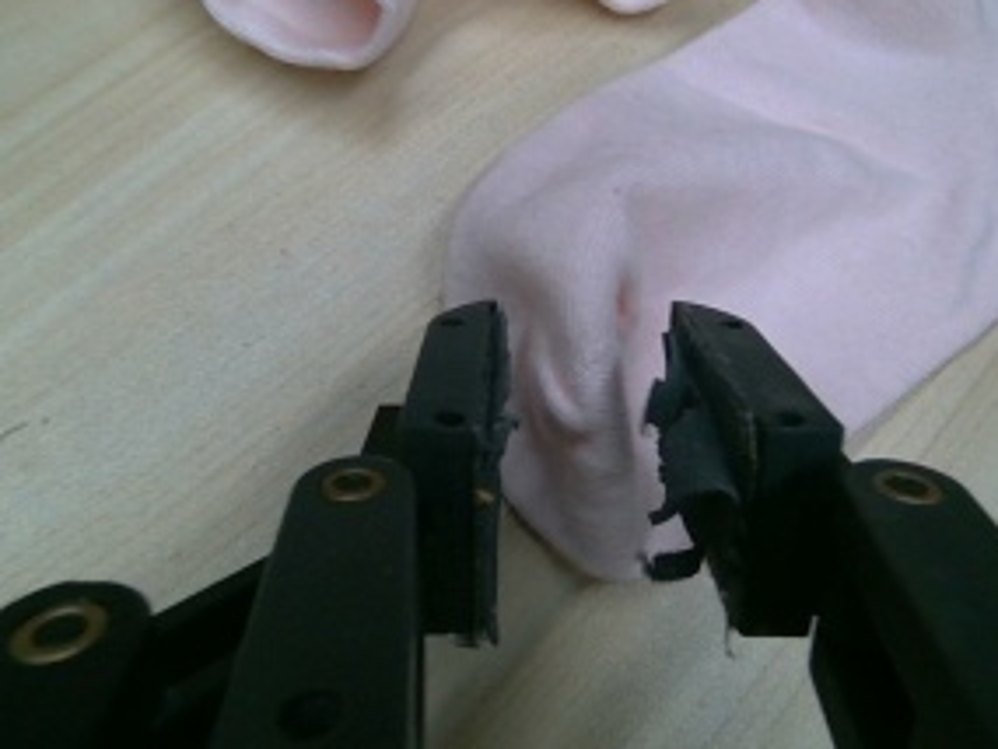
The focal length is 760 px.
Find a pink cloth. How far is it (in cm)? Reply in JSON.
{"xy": [849, 173], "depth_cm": 12.9}
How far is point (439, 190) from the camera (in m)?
0.133
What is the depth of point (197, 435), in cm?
11.2
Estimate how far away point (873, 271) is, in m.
0.130
